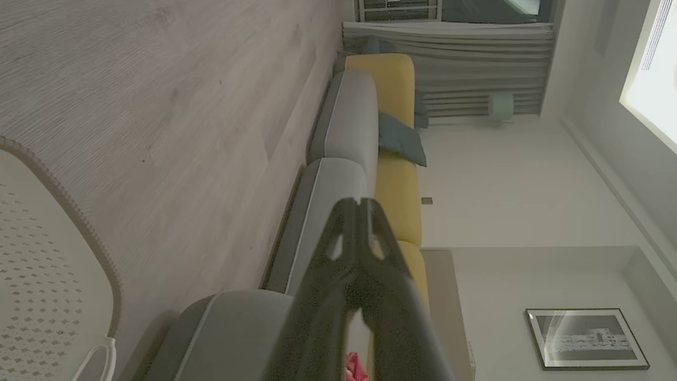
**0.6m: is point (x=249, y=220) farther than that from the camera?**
Yes

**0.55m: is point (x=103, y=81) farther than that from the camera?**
Yes

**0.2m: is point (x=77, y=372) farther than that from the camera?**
Yes

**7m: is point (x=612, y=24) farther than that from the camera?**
No

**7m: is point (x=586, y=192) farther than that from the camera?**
No

